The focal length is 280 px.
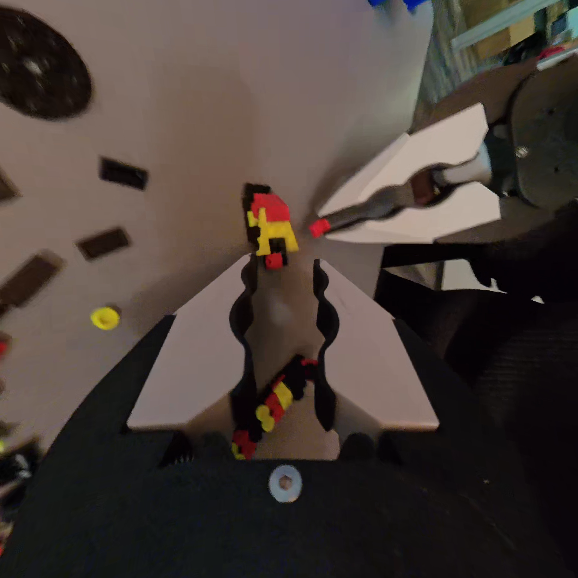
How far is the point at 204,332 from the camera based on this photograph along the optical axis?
0.290 feet

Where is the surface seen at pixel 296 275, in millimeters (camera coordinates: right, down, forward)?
(5, -9, 188)

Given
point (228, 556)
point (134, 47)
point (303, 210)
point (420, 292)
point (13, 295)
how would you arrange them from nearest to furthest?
point (228, 556), point (13, 295), point (134, 47), point (303, 210), point (420, 292)

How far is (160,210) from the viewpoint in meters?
0.12

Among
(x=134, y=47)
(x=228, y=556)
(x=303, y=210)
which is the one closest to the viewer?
(x=228, y=556)

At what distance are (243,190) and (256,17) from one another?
0.10 metres

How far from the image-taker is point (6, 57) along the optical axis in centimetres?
8.7

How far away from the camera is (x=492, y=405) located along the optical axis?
0.22 metres

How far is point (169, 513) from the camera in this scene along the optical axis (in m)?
0.05

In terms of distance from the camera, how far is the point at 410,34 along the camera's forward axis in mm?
330

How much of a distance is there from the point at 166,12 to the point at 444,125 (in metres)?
0.14

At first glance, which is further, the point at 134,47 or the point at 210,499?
the point at 134,47

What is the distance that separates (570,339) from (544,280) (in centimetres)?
11.3

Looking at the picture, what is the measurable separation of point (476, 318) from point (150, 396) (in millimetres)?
300

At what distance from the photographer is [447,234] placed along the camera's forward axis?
6.67 inches

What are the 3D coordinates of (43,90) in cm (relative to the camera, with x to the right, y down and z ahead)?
(-8.0, -6.5, 9.4)

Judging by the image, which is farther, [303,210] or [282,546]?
[303,210]

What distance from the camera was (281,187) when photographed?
17.8cm

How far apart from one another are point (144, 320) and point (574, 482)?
0.27m

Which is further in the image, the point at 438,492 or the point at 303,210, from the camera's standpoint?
the point at 303,210

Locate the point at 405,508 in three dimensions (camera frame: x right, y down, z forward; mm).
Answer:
(19, 36, 47)

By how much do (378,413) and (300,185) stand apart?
0.16 metres

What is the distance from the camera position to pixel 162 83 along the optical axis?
12.5 centimetres
